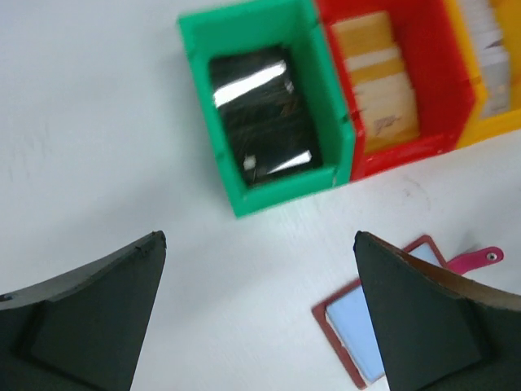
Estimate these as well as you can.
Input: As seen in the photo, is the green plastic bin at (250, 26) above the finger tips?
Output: yes
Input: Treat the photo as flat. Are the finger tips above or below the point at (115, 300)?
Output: above
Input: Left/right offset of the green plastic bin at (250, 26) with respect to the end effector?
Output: 1.1 centimeters to the left
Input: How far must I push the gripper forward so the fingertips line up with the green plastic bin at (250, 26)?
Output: approx. 24.1 centimeters
